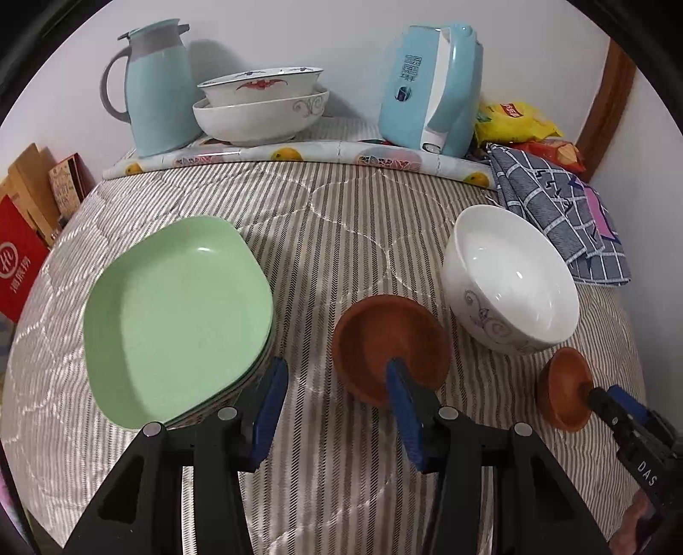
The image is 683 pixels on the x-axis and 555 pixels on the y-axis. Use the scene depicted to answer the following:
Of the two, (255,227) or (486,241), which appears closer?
(486,241)

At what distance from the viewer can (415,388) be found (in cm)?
9.0

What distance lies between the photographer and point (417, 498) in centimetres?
12.3

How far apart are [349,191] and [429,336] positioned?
0.181 meters

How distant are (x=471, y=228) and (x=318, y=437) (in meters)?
0.185

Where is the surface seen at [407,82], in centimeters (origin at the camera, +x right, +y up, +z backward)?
(9.1, 27.8, -24.6)

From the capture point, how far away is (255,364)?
0.126 metres

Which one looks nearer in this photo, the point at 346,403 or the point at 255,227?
the point at 346,403

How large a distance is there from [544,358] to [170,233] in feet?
1.103

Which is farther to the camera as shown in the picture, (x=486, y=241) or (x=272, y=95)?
(x=272, y=95)

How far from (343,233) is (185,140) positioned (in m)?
0.331

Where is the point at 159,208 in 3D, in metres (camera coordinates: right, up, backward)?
(-0.208, 0.104, -0.243)

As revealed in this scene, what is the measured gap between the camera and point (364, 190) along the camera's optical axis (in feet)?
0.885

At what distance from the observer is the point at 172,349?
0.498 feet

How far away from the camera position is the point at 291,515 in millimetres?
115

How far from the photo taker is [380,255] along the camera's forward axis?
0.221 metres

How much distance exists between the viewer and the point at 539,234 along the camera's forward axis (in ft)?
0.574
